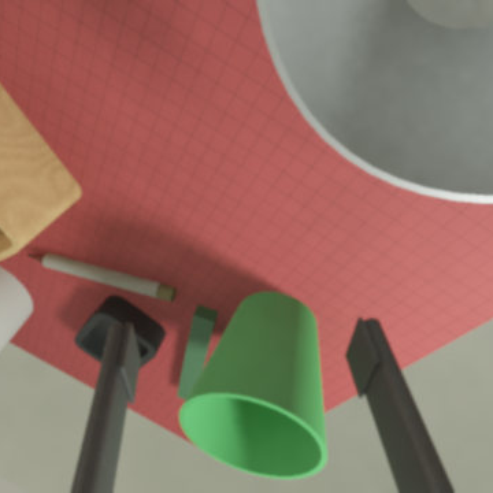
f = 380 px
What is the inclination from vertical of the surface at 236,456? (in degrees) about 9°
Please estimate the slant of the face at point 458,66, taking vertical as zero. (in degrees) about 36°
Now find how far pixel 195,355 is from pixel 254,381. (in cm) about 13 cm
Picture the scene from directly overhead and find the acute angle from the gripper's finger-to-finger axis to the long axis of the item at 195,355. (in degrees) about 79°
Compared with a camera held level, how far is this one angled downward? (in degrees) about 51°
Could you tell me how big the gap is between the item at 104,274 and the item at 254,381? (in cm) about 5 cm
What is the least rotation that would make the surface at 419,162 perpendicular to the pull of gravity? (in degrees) about 71°
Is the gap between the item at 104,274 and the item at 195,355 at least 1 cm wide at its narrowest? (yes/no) yes
